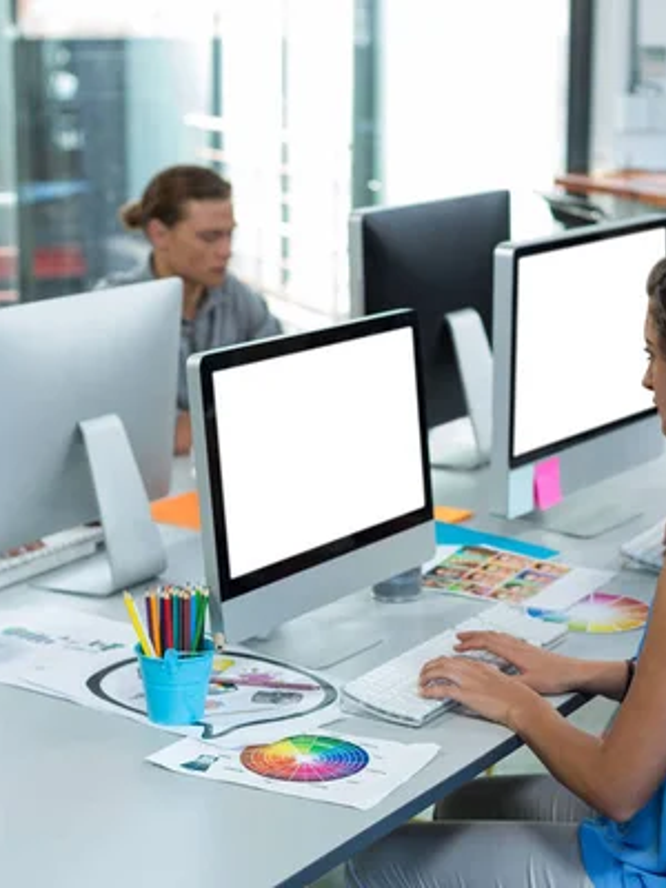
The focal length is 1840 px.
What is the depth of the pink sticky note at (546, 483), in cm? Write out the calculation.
Opposite edges: (544, 459), (548, 509)
True size across the view: about 7.9 cm
Size in the image = sqrt((548 - 544)^2 + (509 - 459)^2) = 50 px
Depth = focal length * true size / size in the image = 1840 * 7.9 / 50 = 290.7 cm
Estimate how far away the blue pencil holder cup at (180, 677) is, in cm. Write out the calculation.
Opposite edges: (173, 650), (173, 726)
True size across the view: about 8.8 cm
Size in the image = 726 - 650 = 76 px
Depth = focal length * true size / size in the image = 1840 * 8.8 / 76 = 213.1 cm
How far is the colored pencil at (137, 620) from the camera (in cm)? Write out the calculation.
Opposite edges: (125, 592), (151, 657)
True size across the view: about 8.1 cm
Size in the image = sqrt((151 - 125)^2 + (657 - 592)^2) = 70 px
Depth = focal length * true size / size in the image = 1840 * 8.1 / 70 = 212.9 cm
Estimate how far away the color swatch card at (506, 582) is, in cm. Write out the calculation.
Opposite edges: (438, 562), (596, 591)
True size across the view: about 23.5 cm
Size in the image = sqrt((596 - 438)^2 + (591 - 562)^2) = 161 px
Depth = focal length * true size / size in the image = 1840 * 23.5 / 161 = 268.6 cm
